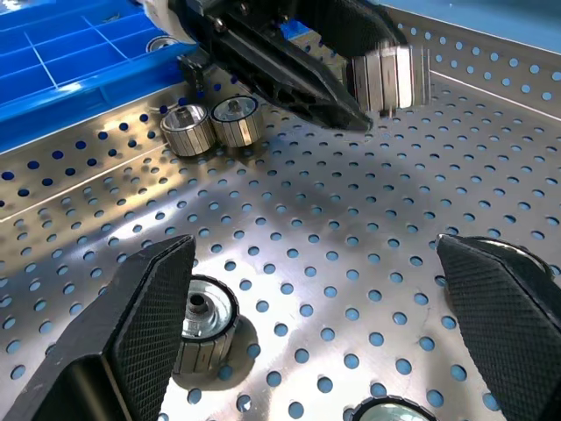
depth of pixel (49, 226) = 216 millimeters.
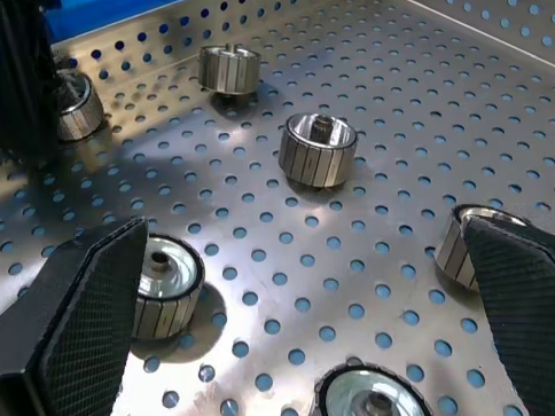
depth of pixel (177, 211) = 219 millimeters.
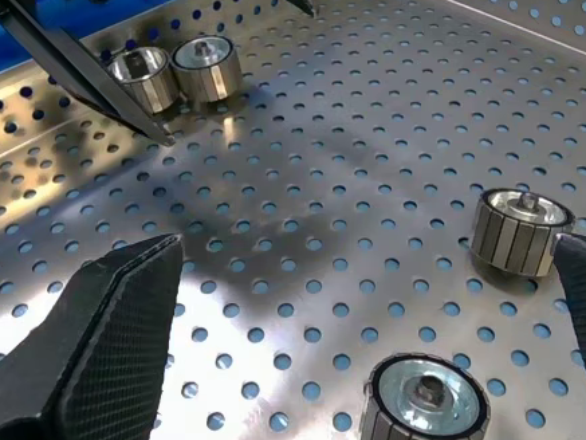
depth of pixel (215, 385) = 187 millimeters.
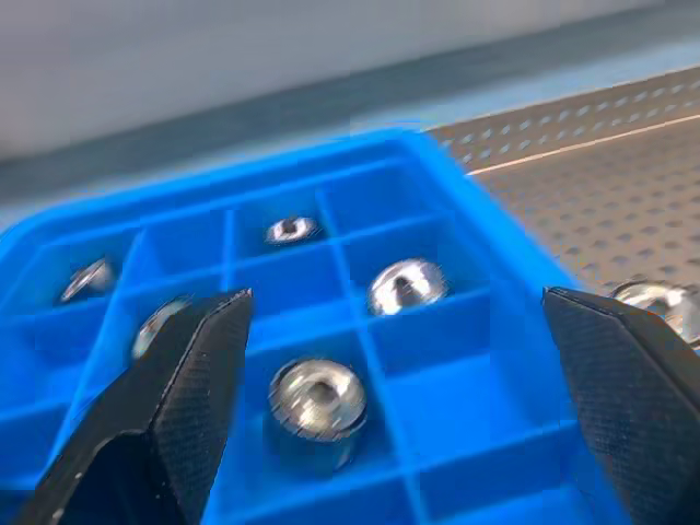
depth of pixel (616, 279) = 206 millimeters.
